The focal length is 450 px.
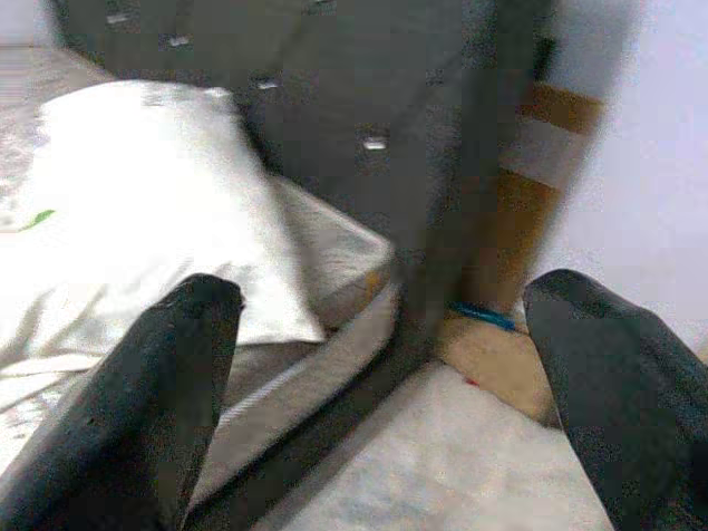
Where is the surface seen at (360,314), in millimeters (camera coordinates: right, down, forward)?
(10, 75, 706)

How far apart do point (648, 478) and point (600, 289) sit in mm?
32

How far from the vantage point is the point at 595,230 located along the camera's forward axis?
939 millimetres

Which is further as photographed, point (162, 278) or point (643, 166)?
point (643, 166)

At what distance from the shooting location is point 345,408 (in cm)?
82.3

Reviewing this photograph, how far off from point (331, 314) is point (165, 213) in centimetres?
26.0

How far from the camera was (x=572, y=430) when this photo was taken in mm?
88

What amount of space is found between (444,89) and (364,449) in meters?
0.68

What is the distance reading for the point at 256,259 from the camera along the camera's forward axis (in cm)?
51.4

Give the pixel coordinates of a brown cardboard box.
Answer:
(504, 354)

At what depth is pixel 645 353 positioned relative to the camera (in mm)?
67

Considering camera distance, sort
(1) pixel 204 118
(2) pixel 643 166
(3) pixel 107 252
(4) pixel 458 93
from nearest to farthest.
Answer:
(3) pixel 107 252, (4) pixel 458 93, (1) pixel 204 118, (2) pixel 643 166

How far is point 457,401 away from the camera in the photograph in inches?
40.06

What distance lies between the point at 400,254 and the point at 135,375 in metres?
0.71

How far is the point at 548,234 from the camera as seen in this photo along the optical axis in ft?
3.30

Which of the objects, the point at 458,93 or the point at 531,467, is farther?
the point at 531,467

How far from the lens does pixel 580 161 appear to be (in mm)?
903

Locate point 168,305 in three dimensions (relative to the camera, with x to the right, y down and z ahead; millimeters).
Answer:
(-31, 7, 77)
